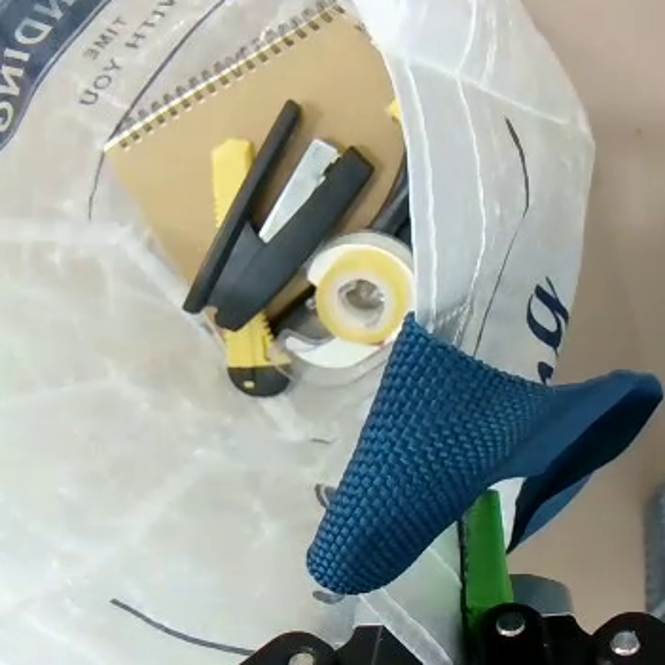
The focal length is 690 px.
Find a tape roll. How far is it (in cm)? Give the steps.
Position in the image: (360, 273)
Edges: (357, 234), (365, 343)
Apparent size = √((365 − 357)² + (343 − 234)²) = 109 px
True size ≈ 5.6 cm
Depth = focal length × true size ÷ apparent size = 690 × 5.6 ÷ 109 = 35.4 cm
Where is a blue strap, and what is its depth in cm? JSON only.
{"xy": [385, 506], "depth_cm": 9.6}
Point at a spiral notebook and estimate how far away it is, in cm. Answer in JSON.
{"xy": [323, 65], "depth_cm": 33.3}
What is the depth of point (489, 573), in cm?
11.7
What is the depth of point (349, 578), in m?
0.10
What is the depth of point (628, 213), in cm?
33.3
